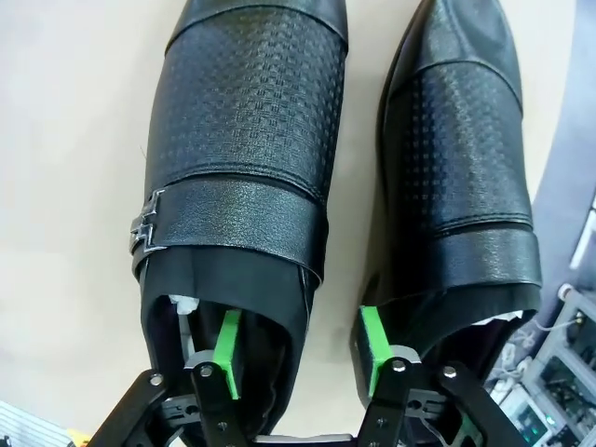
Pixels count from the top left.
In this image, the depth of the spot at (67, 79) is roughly 6.0 inches.
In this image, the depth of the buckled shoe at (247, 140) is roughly 4.3 inches.
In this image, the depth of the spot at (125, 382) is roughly 9.1 inches.
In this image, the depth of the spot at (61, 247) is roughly 7.4 inches.
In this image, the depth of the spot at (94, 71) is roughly 6.0 inches.
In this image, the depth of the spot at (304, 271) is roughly 4.3 inches.
